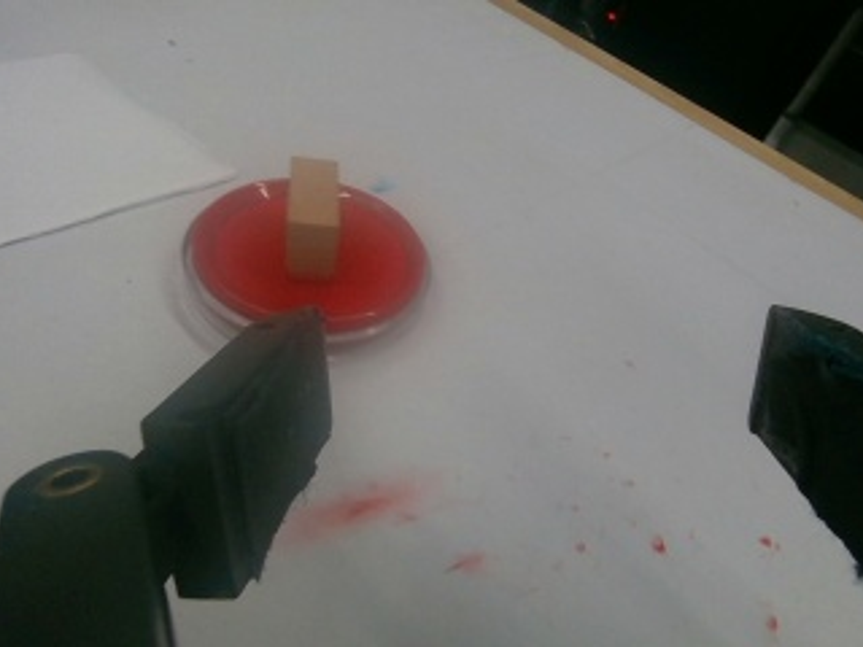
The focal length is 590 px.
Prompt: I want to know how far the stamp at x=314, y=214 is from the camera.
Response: Roughly 17.4cm

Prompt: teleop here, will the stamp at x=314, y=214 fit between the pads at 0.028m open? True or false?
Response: True

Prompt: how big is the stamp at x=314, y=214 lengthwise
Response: Roughly 3.9cm

